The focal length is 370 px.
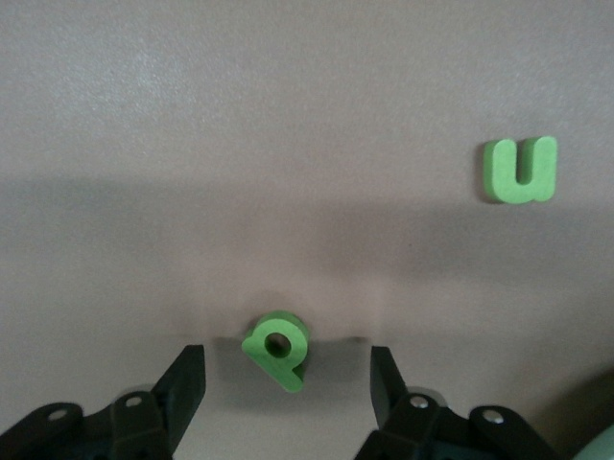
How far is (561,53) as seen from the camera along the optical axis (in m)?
0.134

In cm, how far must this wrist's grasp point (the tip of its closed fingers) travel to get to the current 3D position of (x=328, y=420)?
3.0

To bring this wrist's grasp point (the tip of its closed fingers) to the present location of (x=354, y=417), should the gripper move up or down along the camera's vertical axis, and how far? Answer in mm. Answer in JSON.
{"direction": "down", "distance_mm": 21}

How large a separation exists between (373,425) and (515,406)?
0.063 metres

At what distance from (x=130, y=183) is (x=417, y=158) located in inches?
4.48

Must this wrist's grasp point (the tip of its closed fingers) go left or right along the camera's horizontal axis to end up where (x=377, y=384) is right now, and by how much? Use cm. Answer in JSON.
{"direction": "right", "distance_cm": 3.6}

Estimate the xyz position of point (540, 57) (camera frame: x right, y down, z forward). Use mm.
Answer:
(84, -64, 134)

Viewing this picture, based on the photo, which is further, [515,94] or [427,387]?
[427,387]

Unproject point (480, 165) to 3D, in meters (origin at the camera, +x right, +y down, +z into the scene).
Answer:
(0.066, -0.027, 0.143)

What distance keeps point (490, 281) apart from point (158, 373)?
149 millimetres

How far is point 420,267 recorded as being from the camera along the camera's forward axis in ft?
0.499

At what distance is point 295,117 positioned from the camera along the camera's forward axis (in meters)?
0.141

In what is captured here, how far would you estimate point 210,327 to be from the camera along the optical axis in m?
0.160

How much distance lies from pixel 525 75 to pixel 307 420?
0.168m

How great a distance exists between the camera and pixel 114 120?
14.3cm

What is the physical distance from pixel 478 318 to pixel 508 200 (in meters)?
0.051

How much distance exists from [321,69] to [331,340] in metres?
0.109

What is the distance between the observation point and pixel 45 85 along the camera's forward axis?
142 mm

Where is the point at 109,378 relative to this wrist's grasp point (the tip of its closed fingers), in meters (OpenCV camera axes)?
(-0.080, 0.003, 0.003)

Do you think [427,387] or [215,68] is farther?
[427,387]

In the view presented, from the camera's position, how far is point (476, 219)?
0.483 ft

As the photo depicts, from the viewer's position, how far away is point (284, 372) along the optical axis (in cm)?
15.5

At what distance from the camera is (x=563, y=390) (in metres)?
0.161

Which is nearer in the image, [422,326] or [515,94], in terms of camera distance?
[515,94]

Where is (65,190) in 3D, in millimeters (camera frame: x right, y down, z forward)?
(-99, -18, 150)
